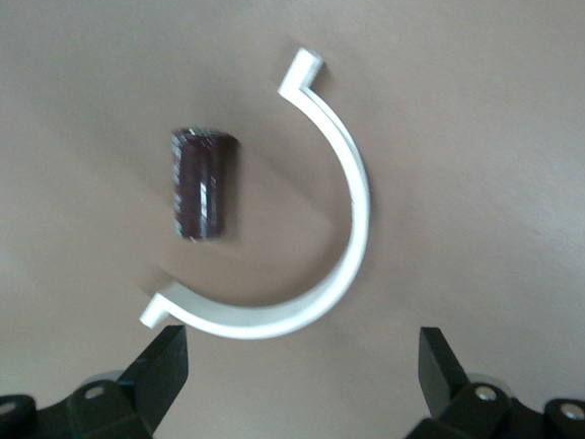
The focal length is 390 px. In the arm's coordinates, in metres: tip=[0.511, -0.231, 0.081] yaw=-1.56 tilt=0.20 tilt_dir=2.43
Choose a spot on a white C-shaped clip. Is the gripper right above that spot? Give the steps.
White C-shaped clip: pixel (348, 268)
Where the gripper would land: (328, 269)
Gap right in the image ≈ 0.013 m
Gap up in the image ≈ 0.008 m
Image right, in the arm's axes = (cos(yaw), sin(yaw)) = (cos(-1.56), sin(-1.56)) = (0.011, -1.000)
Image up, in the arm's axes = (-sin(yaw), cos(yaw)) = (1.000, 0.011)
Move = gap right * image right + gap up * image up = 0.013 * (0.011, -1.000) + 0.008 * (1.000, 0.011) = (0.008, -0.013) m
Goal = tip + move = (0.511, -0.231) + (0.008, -0.013) = (0.519, -0.244) m
Length of the move = sqrt(0.008^2 + (-0.013)^2) = 0.015 m
Lined up (within 0.02 m)? 0.015 < 0.02, so yes
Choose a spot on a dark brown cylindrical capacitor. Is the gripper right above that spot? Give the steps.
Dark brown cylindrical capacitor: pixel (203, 185)
Where the gripper would land: (328, 269)
Gap right in the image ≈ -0.068 m
Gap up in the image ≈ 0.056 m
Image right, in the arm's axes = (cos(yaw), sin(yaw)) = (cos(-1.56), sin(-1.56)) = (0.011, -1.000)
Image up, in the arm's axes = (-sin(yaw), cos(yaw)) = (1.000, 0.011)
Move = gap right * image right + gap up * image up = -0.068 * (0.011, -1.000) + 0.056 * (1.000, 0.011) = (0.055, 0.069) m
Goal = tip + move = (0.511, -0.231) + (0.055, 0.069) = (0.566, -0.162) m
Length of the move = sqrt(0.055^2 + 0.069^2) = 0.088 m
Lined up (within 0.02 m)? 0.088 >= 0.02, so no
